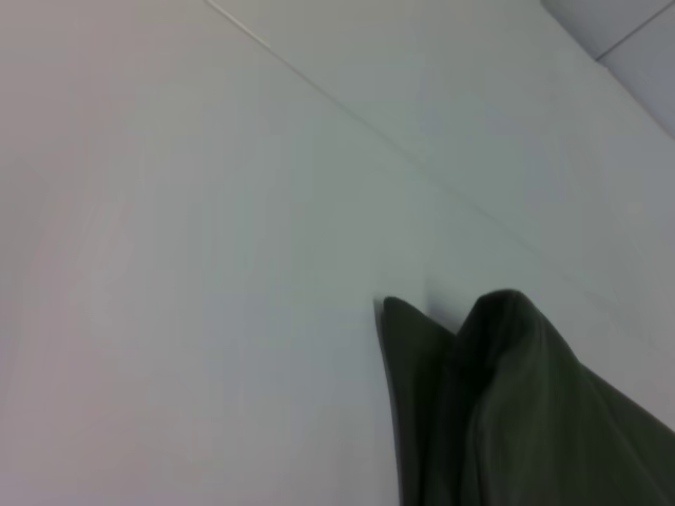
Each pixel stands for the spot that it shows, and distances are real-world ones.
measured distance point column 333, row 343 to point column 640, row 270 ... 17 in
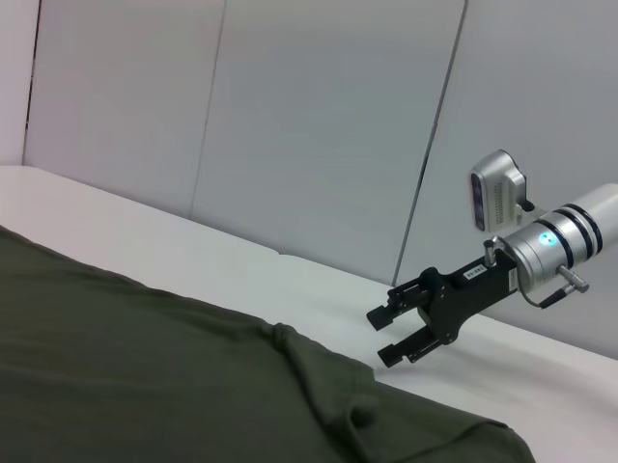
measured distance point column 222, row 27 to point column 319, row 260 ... 16 in
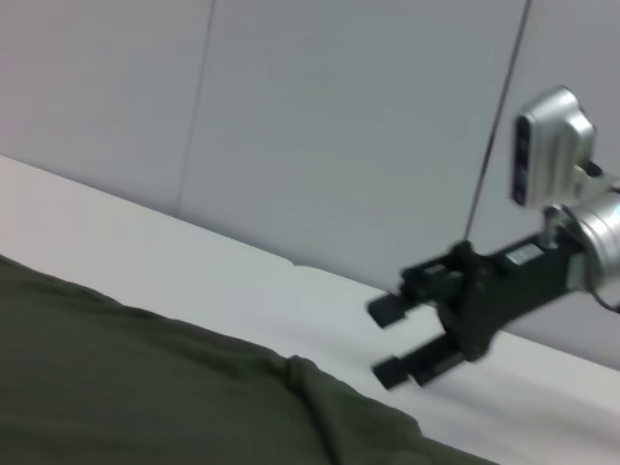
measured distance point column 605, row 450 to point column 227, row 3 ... 26 in
